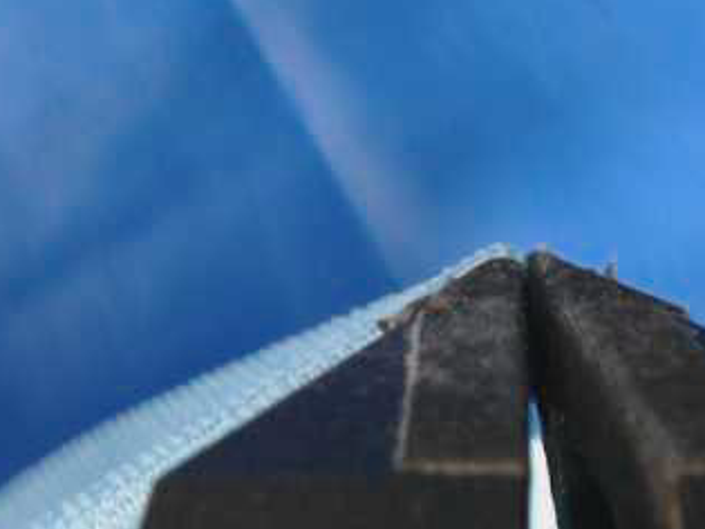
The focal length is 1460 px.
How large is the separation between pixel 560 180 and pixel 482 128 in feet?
0.06

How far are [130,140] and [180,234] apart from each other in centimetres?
1.9

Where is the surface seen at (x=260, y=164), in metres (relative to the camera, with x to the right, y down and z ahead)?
(-0.016, -0.018, 0.259)

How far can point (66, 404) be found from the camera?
0.25m

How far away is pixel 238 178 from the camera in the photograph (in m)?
0.26

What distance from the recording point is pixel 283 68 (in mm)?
260

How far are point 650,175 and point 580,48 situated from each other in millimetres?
27

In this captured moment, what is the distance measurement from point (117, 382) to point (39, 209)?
0.03m

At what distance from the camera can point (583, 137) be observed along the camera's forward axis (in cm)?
26.2

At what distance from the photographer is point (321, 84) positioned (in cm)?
26.0

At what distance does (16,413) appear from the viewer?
254mm

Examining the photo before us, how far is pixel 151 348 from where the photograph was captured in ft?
0.84

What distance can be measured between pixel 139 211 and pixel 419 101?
0.05 meters

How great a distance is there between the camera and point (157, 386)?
255mm

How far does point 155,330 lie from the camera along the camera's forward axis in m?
0.26

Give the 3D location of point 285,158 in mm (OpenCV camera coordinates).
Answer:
(-12, -19, 259)

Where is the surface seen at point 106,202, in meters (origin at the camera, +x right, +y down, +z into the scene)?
(-0.043, -0.011, 0.257)
